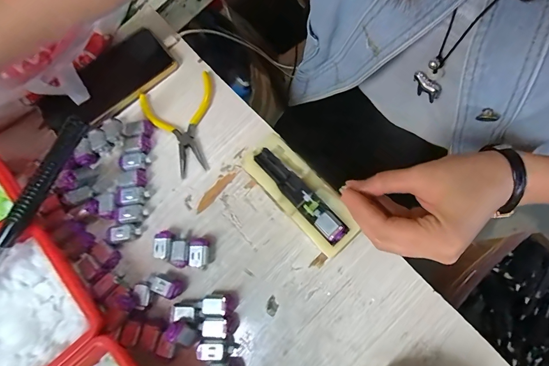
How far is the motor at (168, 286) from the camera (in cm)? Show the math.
Opposite edges: (148, 278), (183, 292)
Real size across the view ~ 3.8 cm
Apparent size = sqrt((183 - 148)**2 + (292 - 278)**2) = 38 px
Focal length ~ 320 px
Depth = focal length * real size / apparent size = 320 * 3.8 / 38 = 32.0 cm
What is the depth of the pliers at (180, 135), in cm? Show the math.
Opposite edges: (206, 70), (206, 171)
Real size across the view ~ 11.7 cm
Apparent size = 171 - 70 = 101 px
Depth = focal length * real size / apparent size = 320 * 11.7 / 101 = 37.1 cm
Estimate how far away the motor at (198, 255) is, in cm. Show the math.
Opposite edges: (199, 237), (199, 268)
Real size across the view ~ 3.2 cm
Apparent size = 268 - 237 = 31 px
Depth = focal length * real size / apparent size = 320 * 3.2 / 31 = 33.0 cm
